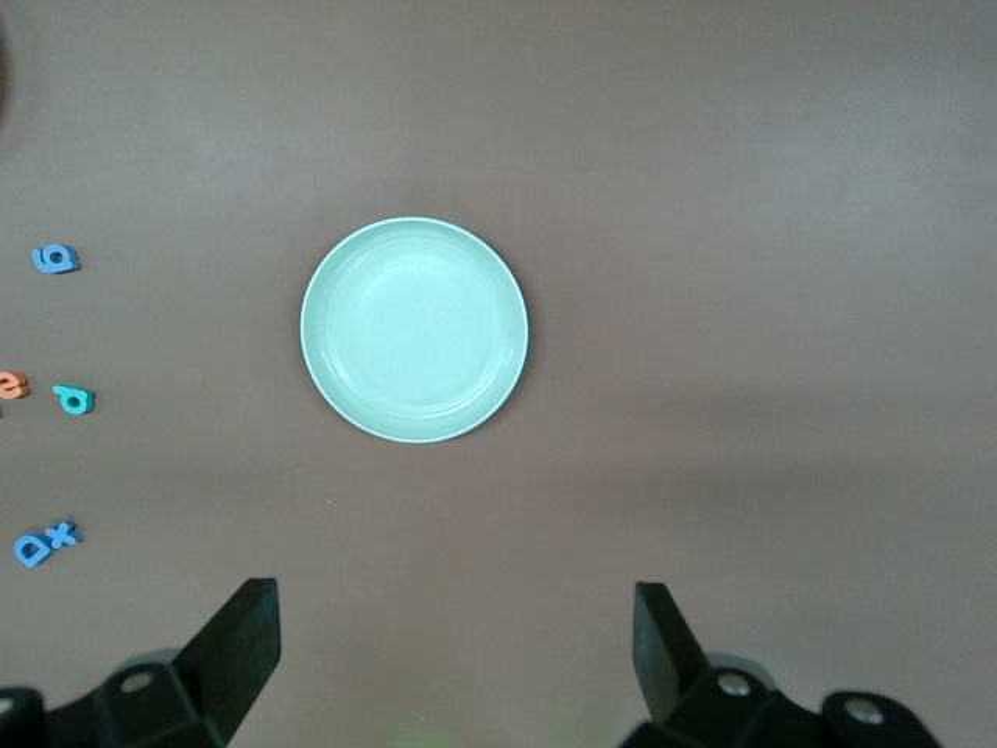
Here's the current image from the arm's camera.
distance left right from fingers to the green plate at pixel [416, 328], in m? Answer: left by 0.063
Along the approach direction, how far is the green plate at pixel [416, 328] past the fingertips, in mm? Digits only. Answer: 394
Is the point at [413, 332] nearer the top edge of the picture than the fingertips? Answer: yes
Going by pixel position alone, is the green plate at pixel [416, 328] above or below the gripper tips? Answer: above
